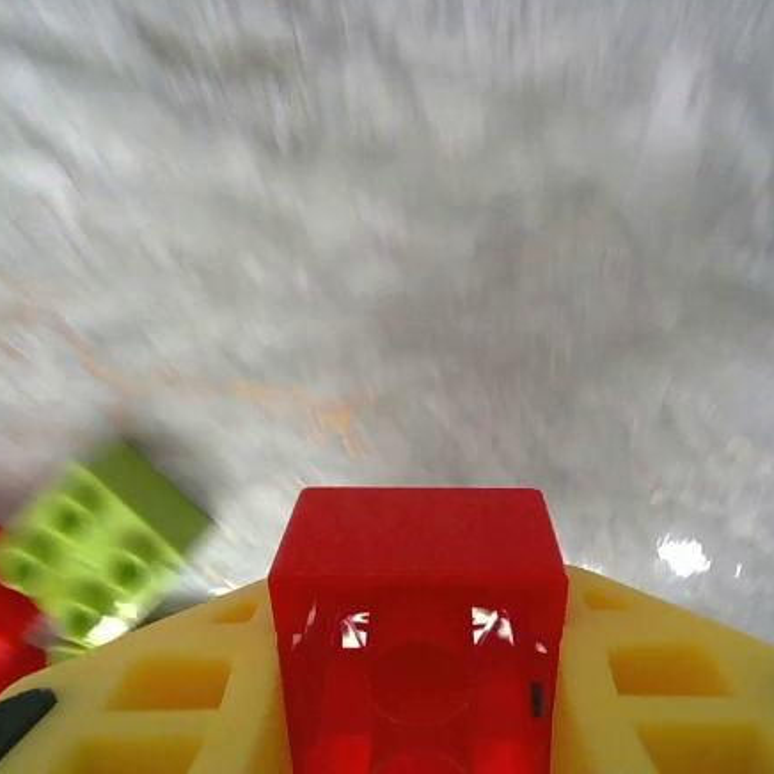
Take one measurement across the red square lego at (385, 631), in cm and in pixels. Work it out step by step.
Physical size ≈ 3.0 cm
Edges: (277, 631), (561, 631)
Apparent size = 561 - 277 = 284 px
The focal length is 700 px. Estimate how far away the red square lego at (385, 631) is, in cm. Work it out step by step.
Depth = focal length · physical size / apparent size = 700 · 3.0 / 284 = 7.4 cm
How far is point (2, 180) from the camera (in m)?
0.154
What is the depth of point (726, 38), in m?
0.141
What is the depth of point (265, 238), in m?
0.153
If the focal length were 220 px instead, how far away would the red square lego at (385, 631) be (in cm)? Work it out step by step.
Depth = focal length · physical size / apparent size = 220 · 3.0 / 284 = 2.3 cm
